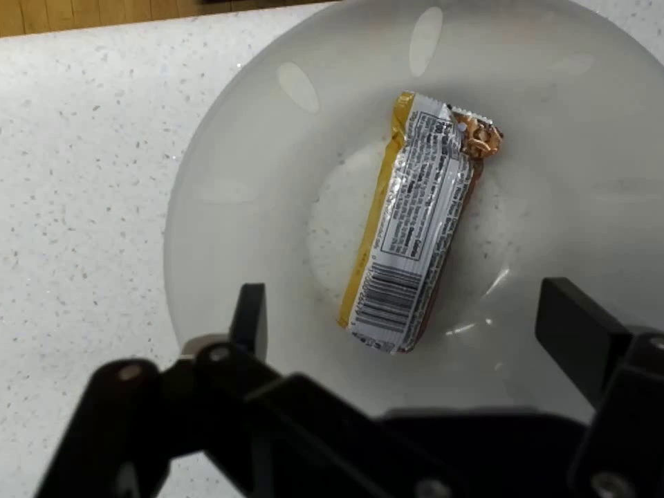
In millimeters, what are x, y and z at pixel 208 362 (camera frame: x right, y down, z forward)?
(-27, 25, 108)

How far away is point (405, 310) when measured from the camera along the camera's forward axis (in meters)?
0.220

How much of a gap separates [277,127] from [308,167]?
0.060 metres

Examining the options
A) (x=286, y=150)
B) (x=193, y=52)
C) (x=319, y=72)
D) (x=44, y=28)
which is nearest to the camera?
(x=319, y=72)

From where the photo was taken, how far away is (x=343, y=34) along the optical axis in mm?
178

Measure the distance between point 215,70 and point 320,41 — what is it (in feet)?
0.323

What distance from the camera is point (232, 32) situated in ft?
0.824

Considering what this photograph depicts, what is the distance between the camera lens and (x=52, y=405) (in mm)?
295

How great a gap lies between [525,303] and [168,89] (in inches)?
8.51

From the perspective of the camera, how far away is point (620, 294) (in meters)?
0.215

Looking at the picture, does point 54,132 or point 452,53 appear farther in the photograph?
point 54,132

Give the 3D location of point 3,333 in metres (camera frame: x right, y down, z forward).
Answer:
(-0.193, 0.050, 0.287)

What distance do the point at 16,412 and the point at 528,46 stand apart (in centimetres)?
33.2

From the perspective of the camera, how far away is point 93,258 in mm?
277

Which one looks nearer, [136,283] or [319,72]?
[319,72]

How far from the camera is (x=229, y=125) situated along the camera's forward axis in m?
0.176

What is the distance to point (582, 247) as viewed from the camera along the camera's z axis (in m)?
0.254

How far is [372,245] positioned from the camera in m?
0.214

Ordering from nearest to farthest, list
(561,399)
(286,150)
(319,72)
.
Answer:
(319,72) → (286,150) → (561,399)

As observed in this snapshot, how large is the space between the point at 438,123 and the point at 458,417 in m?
0.139

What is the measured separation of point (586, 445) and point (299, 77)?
0.148 metres

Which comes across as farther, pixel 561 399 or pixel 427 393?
pixel 427 393

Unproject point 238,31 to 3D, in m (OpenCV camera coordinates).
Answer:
(-0.047, -0.110, 0.251)
